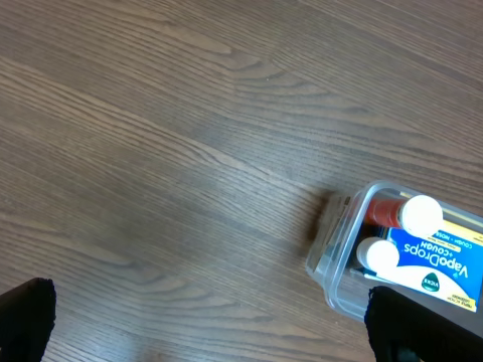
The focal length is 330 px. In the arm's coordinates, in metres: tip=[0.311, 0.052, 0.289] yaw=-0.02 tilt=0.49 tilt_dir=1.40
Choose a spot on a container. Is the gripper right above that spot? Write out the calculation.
Container: pixel (339, 275)
Going straight down, the gripper lands at: (189, 216)
Gap right in the image ≈ 0.134 m
Gap up in the image ≈ -0.045 m
Image right, in the arm's axes = (cos(yaw), sin(yaw)) = (cos(-0.02), sin(-0.02)) = (1.000, -0.020)
Image up, in the arm's axes = (-sin(yaw), cos(yaw)) = (0.020, 1.000)
Move = gap right · image right + gap up · image up = 0.134 · (1.000, -0.020) + (-0.045) · (0.020, 1.000) = (0.133, -0.048) m
New position = tip + move = (0.311, 0.052) + (0.133, -0.048) = (0.444, 0.004) m
Length of the move = √(0.133² + (-0.048)²) = 0.141 m
Lined up (within 0.02 m)? 0.141 ≥ 0.02, so no
